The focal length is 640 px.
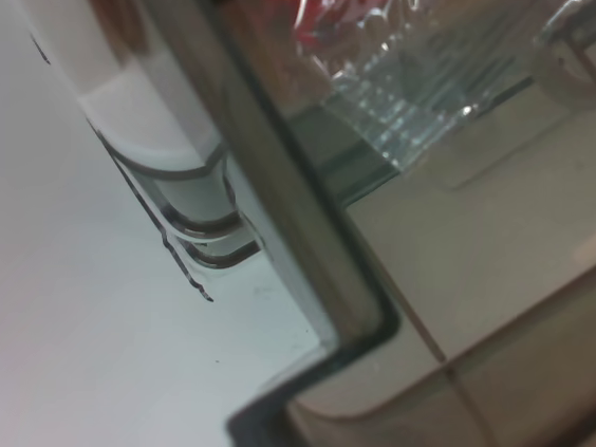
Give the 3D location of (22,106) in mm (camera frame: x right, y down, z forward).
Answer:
(-147, -63, 353)

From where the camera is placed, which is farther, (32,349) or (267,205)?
(32,349)

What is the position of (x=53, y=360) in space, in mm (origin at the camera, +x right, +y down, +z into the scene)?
(-123, 69, 331)

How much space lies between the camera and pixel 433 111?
8.9cm

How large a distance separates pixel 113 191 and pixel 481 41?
0.915ft

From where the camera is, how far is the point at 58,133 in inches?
13.73

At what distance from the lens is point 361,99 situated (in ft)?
0.288

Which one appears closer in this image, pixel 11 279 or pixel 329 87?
pixel 329 87

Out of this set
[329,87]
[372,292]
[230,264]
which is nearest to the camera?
[372,292]

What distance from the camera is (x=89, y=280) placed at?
0.336m

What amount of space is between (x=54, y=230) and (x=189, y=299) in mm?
80

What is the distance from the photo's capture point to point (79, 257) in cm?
33.8

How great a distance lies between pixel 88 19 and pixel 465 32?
0.068m

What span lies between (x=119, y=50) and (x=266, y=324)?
0.211 meters

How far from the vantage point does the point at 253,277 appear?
32.8 centimetres

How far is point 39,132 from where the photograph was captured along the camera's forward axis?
0.350 meters

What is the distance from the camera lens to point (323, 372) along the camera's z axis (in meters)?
0.052

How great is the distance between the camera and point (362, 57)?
0.088m

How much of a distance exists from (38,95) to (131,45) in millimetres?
244

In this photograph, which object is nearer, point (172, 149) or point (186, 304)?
point (172, 149)

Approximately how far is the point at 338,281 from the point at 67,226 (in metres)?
0.313

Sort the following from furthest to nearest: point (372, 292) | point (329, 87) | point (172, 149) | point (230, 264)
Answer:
1. point (230, 264)
2. point (172, 149)
3. point (329, 87)
4. point (372, 292)

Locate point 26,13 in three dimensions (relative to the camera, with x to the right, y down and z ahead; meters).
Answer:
(-0.045, -0.035, 0.111)
